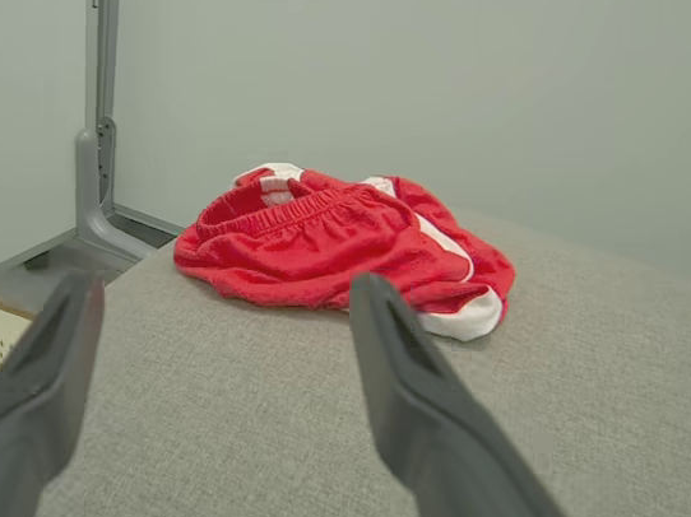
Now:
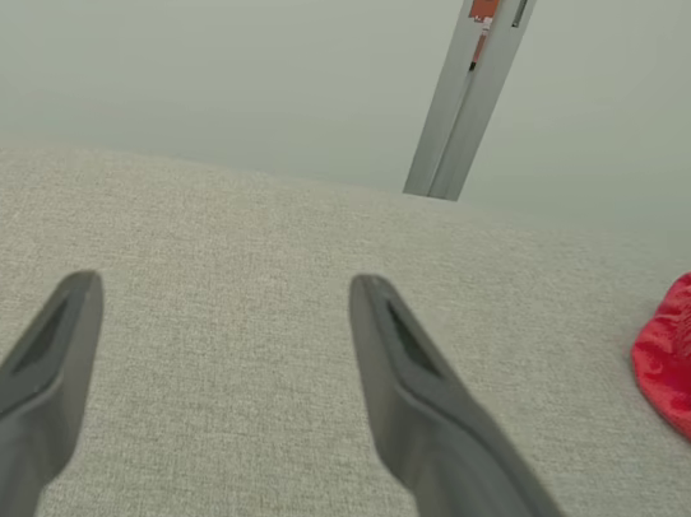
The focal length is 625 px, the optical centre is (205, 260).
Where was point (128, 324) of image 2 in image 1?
[521, 339]
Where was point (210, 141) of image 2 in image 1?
[538, 223]
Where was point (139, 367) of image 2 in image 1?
[535, 370]
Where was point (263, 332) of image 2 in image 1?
[642, 372]
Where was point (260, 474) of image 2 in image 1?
[649, 469]
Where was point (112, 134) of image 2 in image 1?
hidden
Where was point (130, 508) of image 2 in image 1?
[542, 460]
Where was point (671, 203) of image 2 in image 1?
out of view
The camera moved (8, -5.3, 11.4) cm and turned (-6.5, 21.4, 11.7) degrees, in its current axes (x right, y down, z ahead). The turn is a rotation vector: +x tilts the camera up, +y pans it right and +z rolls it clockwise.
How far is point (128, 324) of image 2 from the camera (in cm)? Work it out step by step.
In image 1: (521, 339)
Lens distortion: small
Without the rotation = (521, 339) rotated by (6.5, -21.4, -11.7) degrees = (266, 227)
Parallax in x = 266 - 128 = 138 px
Pixels from centre = 266 - 205 = 61 px
Depth = (focal length * move right - pixels from centre * move ahead) / parallax = (625 * 8 - 61 * 11.4) / 138 = (5000 - 695.4) / 138 = 4304.6 / 138 = 31.2 cm
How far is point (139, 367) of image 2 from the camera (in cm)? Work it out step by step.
In image 1: (535, 370)
Lens distortion: small
Without the rotation = (535, 370) rotated by (6.5, -21.4, -11.7) degrees = (282, 251)
Parallax in x = 282 - 139 = 143 px
Pixels from centre = 282 - 205 = 77 px
Depth = (focal length * move right - pixels from centre * move ahead) / parallax = (625 * 8 - 77 * 11.4) / 143 = (5000 - 877.8) / 143 = 4122.2 / 143 = 28.8 cm
